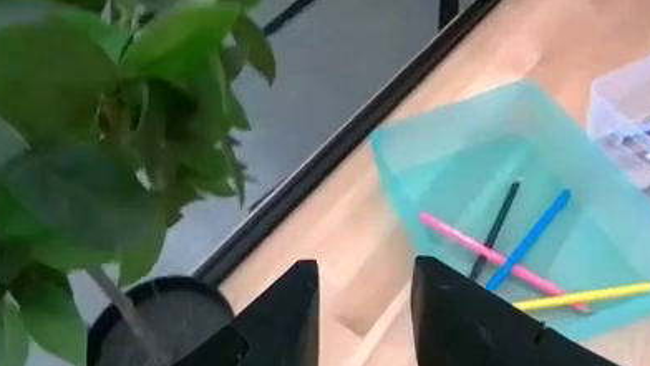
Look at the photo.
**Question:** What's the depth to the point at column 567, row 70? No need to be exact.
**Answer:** 0.67 m.

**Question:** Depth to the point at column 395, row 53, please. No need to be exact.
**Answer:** 2.21 m.

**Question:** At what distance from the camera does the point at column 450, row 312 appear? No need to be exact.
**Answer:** 0.08 m.

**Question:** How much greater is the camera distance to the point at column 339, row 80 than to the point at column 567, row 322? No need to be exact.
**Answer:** 1.69 m.

